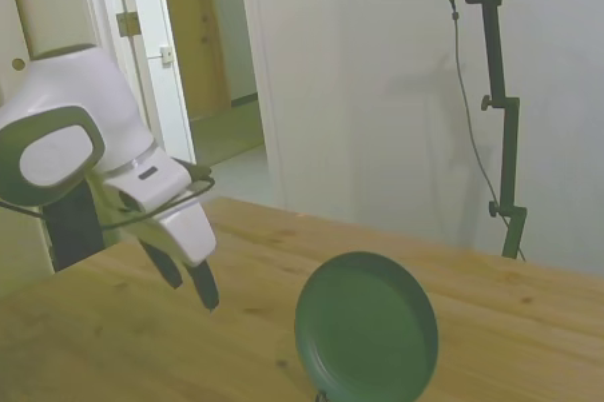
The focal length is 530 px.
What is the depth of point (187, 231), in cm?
56.0
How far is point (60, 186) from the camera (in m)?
0.499
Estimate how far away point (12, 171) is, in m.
0.473
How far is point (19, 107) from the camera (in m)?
0.495
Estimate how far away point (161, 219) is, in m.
0.548
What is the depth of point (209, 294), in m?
0.646
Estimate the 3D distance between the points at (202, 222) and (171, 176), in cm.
6.0
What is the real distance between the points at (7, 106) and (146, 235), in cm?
22.5
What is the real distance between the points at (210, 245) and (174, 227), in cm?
4.9
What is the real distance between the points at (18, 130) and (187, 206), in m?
0.180
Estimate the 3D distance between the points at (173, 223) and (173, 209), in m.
0.016
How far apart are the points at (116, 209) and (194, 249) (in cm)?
17.1
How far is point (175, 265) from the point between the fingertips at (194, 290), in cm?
4.7
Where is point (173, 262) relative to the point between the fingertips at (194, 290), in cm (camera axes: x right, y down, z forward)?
-3.3, -3.2, 1.9
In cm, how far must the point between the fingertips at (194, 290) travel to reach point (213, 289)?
5.5
